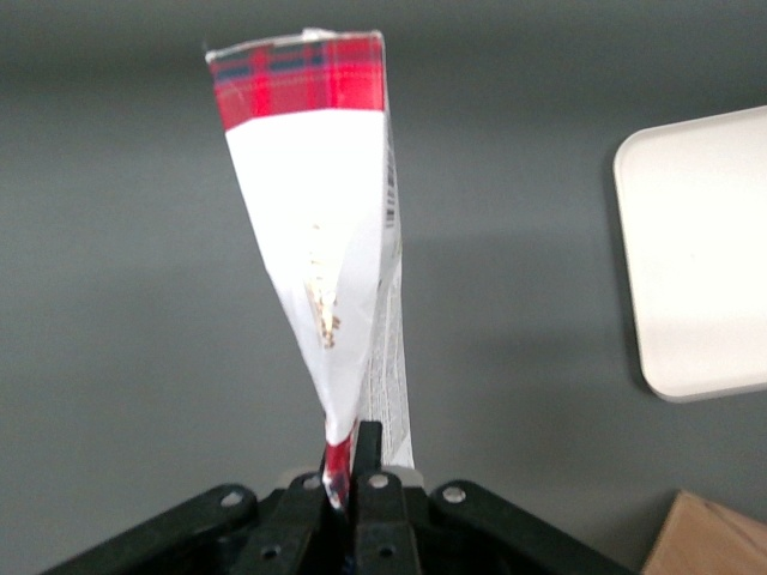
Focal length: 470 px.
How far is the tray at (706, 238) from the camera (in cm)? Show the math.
Physical span: about 27.8 cm
Edge pixels: (689, 121), (689, 400)
Apparent span = 400 - 121 = 279 px
Depth = focal length * physical span / apparent span = 470 * 27.8 / 279 = 46.8 cm
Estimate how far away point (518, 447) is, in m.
0.48
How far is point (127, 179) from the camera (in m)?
0.47
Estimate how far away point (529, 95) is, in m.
0.45
